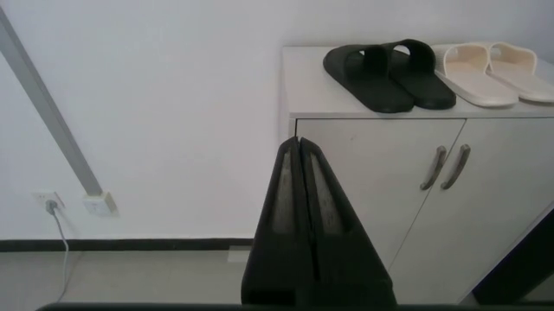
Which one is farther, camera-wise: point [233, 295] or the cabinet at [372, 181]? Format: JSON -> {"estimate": "point [233, 295]"}
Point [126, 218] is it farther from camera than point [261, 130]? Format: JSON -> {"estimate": true}
